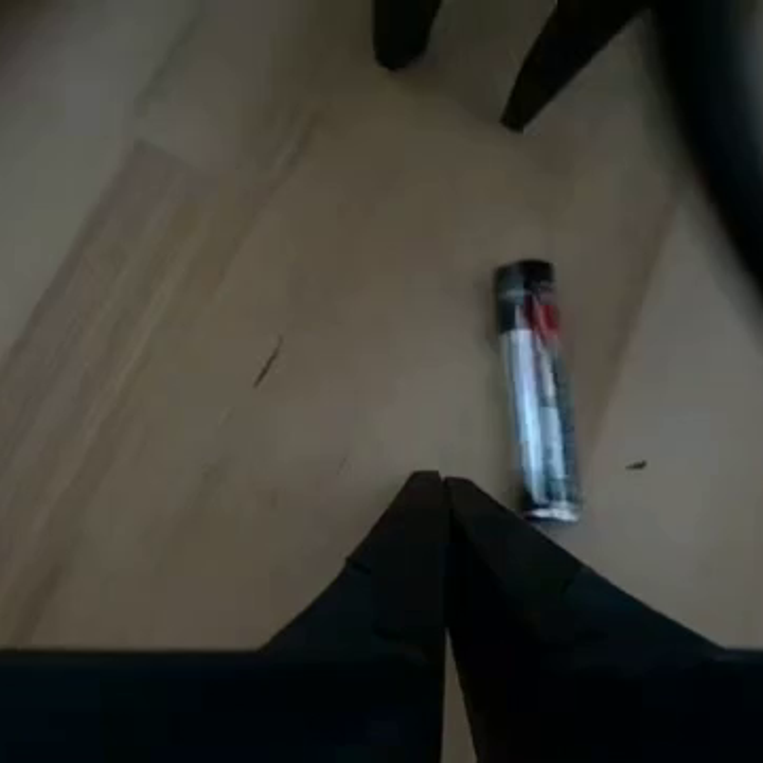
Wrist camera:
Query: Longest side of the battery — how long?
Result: 4.0 centimeters
